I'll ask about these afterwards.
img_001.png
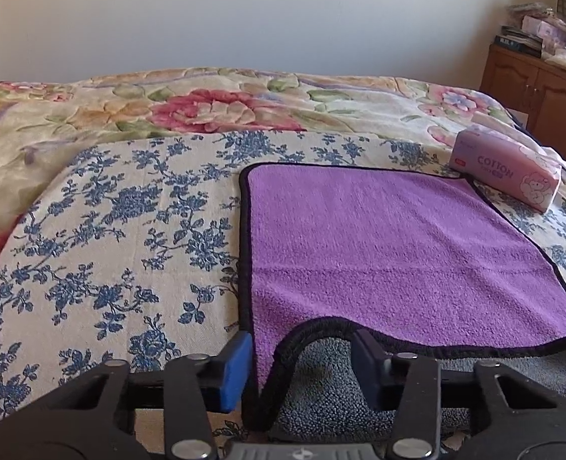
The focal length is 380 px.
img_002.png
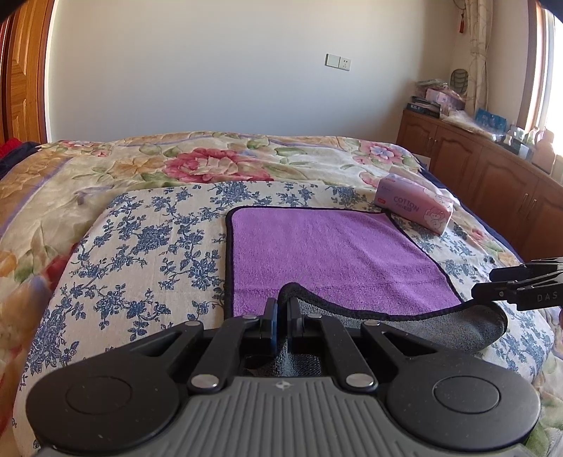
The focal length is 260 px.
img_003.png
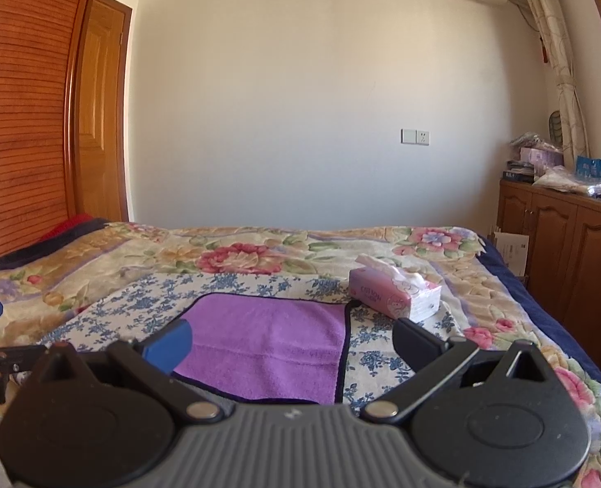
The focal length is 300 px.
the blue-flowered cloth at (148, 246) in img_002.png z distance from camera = 30 centimetres
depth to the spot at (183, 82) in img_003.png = 168 centimetres
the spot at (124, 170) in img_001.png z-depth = 38 centimetres
